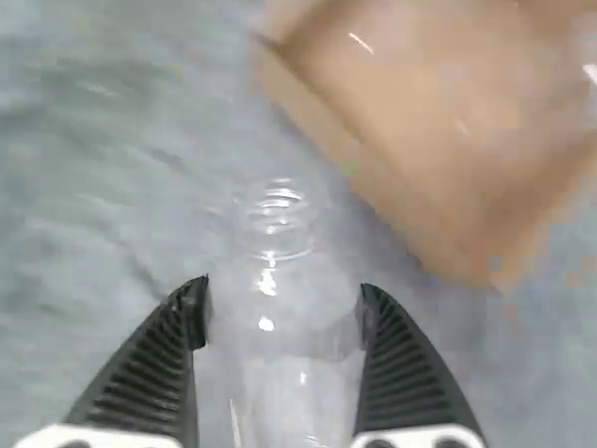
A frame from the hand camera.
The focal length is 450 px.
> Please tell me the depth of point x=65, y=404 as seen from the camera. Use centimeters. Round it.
Approximately 22 cm.
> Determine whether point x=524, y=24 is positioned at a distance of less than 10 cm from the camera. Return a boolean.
false
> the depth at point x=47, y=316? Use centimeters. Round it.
About 22 cm.
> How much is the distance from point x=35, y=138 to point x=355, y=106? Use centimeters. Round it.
Close to 17 cm.
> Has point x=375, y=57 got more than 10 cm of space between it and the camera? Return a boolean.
true
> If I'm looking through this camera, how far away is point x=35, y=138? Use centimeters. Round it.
Approximately 22 cm.
